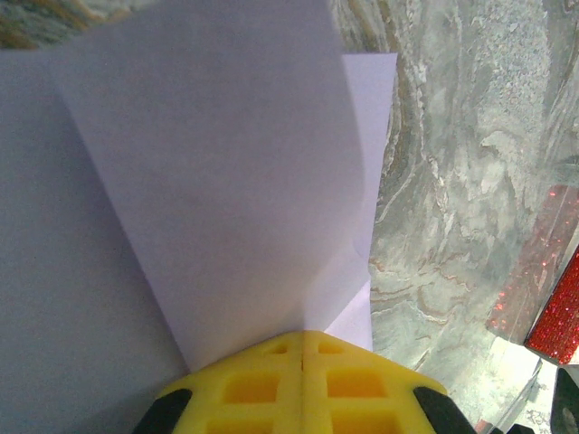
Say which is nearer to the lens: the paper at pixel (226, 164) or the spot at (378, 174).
The paper at pixel (226, 164).
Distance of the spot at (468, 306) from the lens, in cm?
Roughly 19.0 centimeters.
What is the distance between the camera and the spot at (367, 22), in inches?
Roughly 2.9 inches.
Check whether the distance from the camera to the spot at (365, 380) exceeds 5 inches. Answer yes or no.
No.
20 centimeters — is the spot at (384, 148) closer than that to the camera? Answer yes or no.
Yes.
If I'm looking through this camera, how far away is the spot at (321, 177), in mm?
Roughly 78 millimeters.
